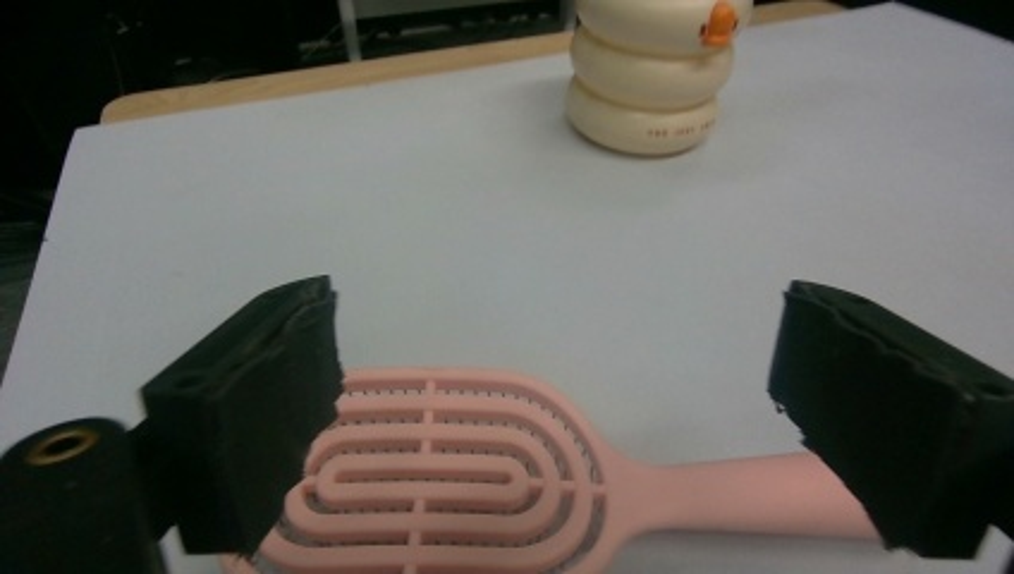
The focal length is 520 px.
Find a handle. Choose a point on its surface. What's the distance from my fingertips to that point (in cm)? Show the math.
Where the fingertips would meet: pixel (551, 321), depth ≈ 11.4 cm
Handle: pixel (766, 496), depth ≈ 15.3 cm
Forward = object depth − fingertip depth = 15.3 − 11.4 = 3.9 cm
Right of the fingertips ≈ 6.8 cm
Down from the fingertips ≈ 5.5 cm
Straight-line distance = √(forward² + right² + down²) = √(3.9² + 6.8² + 5.5²) = 9.6 cm
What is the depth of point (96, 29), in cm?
111.1
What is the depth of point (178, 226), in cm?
28.1
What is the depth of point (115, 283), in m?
0.250
